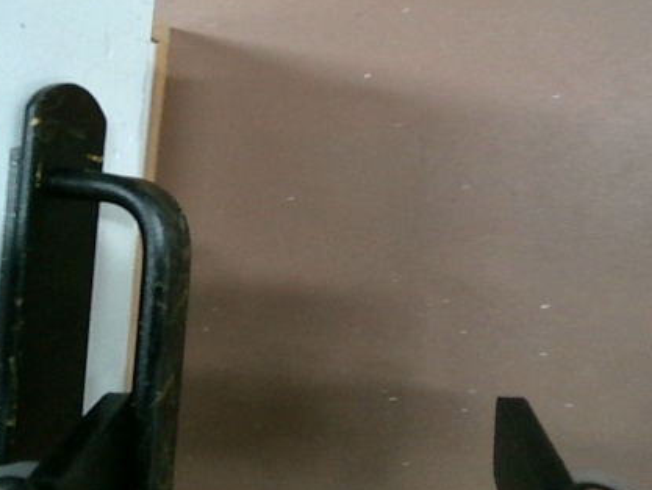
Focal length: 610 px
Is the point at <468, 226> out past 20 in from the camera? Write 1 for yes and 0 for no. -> 0
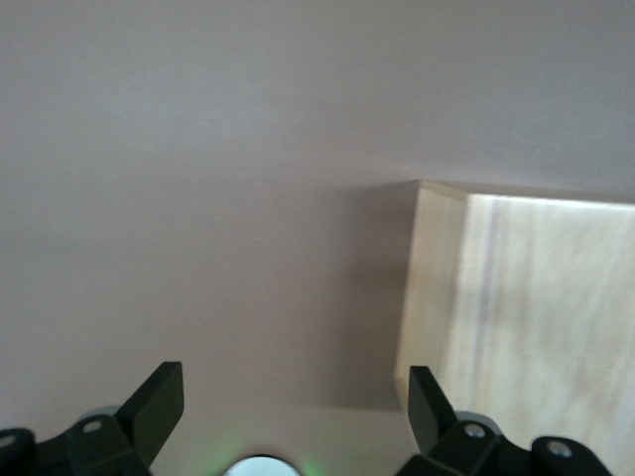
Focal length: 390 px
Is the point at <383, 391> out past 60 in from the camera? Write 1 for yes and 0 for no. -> 0
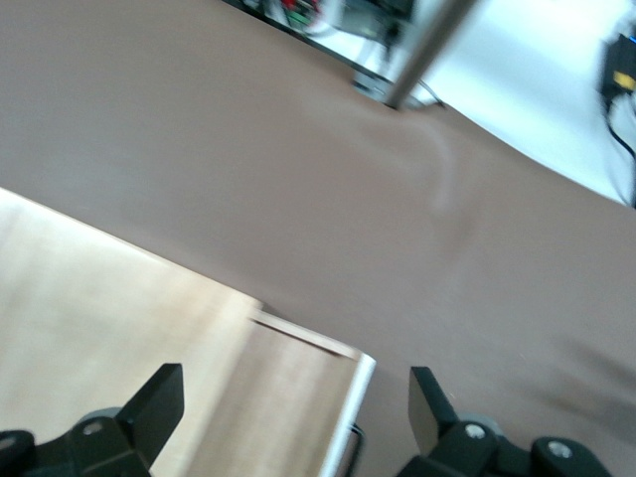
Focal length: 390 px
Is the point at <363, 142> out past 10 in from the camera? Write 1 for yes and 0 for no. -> 1
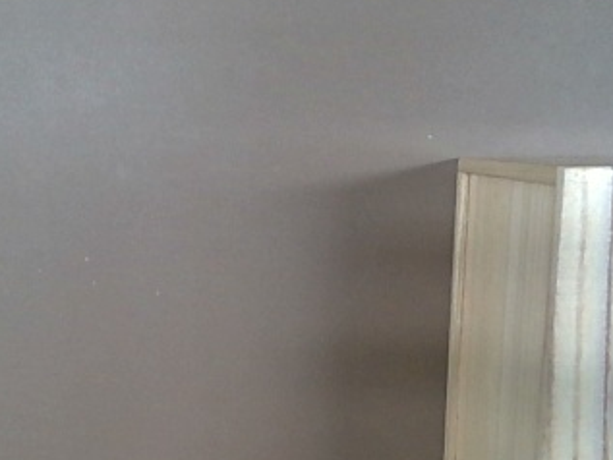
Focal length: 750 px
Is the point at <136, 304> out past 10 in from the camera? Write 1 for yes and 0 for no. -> 1
